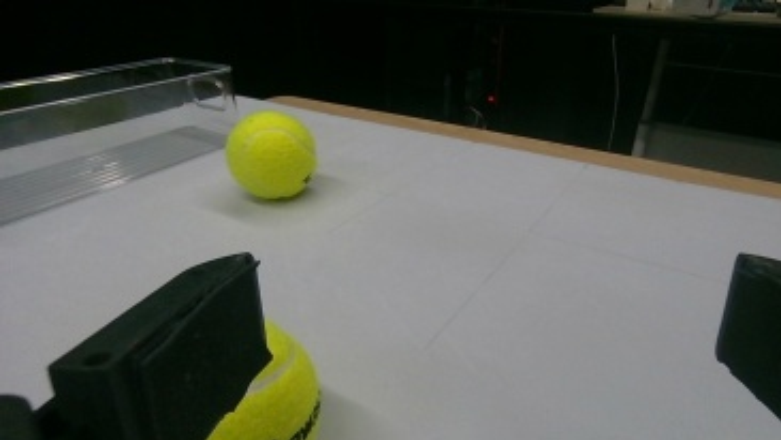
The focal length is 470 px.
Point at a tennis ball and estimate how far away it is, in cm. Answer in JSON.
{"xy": [272, 154], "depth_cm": 33.0}
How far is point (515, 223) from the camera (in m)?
0.340
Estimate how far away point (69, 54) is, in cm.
87.1
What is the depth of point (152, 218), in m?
0.331
